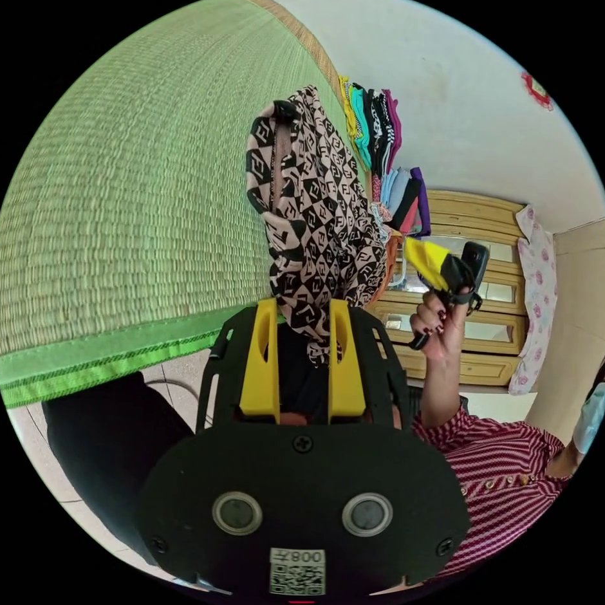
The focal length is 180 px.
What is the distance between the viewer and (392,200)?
0.97 meters

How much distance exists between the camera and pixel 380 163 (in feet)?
1.87

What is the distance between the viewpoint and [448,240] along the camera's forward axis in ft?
4.47

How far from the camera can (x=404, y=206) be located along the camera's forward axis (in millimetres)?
997

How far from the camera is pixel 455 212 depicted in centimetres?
125.0

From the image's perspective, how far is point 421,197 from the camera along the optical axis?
1005 millimetres

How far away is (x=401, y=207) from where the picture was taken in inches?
39.16

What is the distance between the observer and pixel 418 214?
3.493 feet

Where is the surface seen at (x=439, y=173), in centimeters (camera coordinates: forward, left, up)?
(100.5, -112.1, 107.4)

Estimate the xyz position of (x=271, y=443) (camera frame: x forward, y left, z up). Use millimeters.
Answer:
(46, 10, -44)

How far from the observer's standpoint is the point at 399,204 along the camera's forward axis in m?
0.99

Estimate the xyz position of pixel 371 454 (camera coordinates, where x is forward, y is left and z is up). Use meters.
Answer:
(0.042, -0.021, -0.047)
